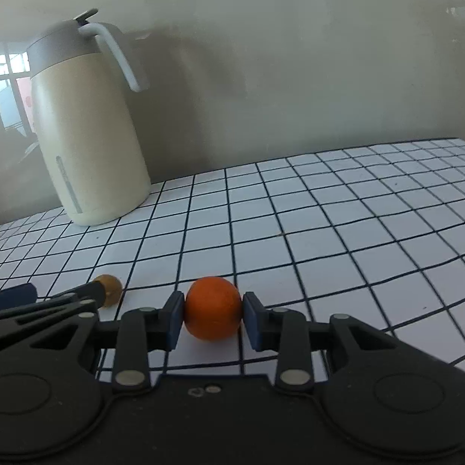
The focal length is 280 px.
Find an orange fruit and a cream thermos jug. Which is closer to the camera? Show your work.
Orange fruit: at (213, 302), depth ≈ 12.8 cm
Cream thermos jug: at (83, 124), depth ≈ 28.4 cm
Compare the depths: 12.8 < 28.4
Closer to the camera: orange fruit
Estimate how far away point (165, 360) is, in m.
0.16
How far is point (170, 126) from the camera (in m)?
0.41
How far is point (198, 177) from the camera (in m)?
0.40
